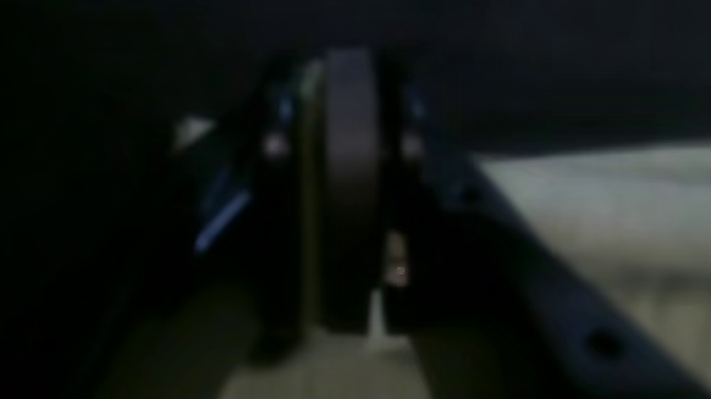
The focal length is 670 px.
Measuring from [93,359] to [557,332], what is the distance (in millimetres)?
42

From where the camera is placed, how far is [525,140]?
21.6cm

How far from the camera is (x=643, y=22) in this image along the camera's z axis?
0.23 meters

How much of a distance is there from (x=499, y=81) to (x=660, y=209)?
2.73 inches

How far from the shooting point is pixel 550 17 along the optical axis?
0.22m

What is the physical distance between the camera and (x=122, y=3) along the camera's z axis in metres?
0.19

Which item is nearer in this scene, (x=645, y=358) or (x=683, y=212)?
(x=645, y=358)

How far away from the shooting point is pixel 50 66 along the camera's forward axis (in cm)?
18.6

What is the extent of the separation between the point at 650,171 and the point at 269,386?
0.462ft

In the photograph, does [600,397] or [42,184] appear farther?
[42,184]

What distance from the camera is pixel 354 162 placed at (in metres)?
0.09

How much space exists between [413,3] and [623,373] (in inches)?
6.60

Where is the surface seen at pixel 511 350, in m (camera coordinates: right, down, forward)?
(0.015, 0.015, 0.068)

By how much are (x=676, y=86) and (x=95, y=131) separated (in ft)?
0.62

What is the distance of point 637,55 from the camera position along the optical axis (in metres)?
0.22

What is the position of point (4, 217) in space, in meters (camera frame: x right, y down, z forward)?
(-0.098, 0.005, 0.183)

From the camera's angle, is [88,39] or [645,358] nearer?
[645,358]

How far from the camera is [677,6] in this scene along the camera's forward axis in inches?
8.97

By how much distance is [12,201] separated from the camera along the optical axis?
0.18m

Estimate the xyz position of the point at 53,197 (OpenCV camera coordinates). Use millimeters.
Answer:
(-86, -1, 186)

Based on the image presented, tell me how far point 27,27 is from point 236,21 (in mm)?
60
